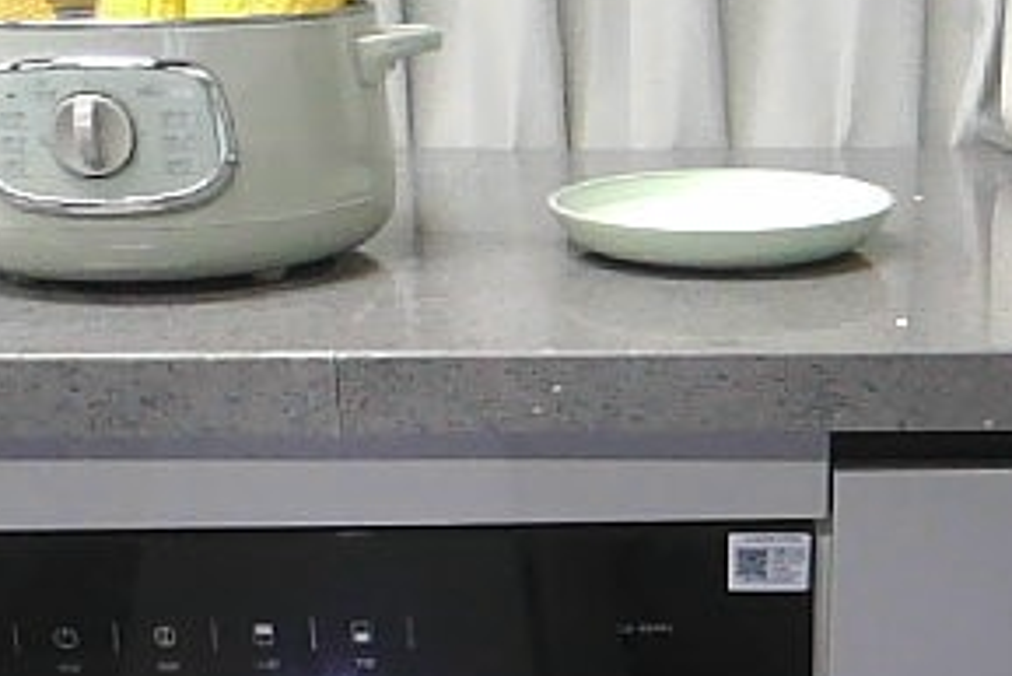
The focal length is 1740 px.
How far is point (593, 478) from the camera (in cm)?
82.5
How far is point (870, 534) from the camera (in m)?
0.834
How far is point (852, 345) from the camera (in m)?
0.808
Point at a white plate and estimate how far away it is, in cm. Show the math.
Pixel: (625, 229)
Edges: (562, 218), (880, 218)
Apparent size = 880 - 562 = 318 px
Real size: about 17.5 cm
Distance = focal length * real size / apparent size = 1740 * 17.5 / 318 = 95.8 cm
